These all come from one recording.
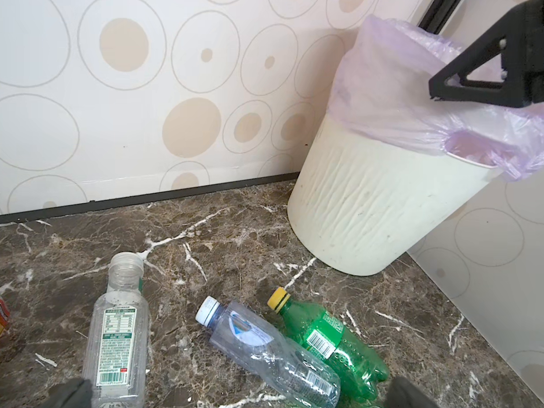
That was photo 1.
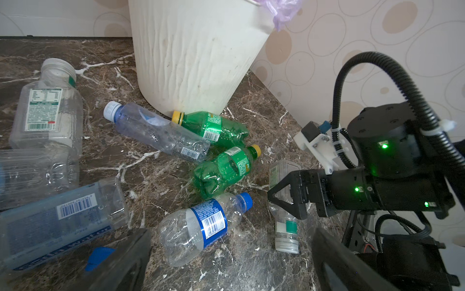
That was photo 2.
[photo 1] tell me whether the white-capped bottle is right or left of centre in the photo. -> Left.
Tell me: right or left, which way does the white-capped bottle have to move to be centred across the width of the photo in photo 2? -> Right.
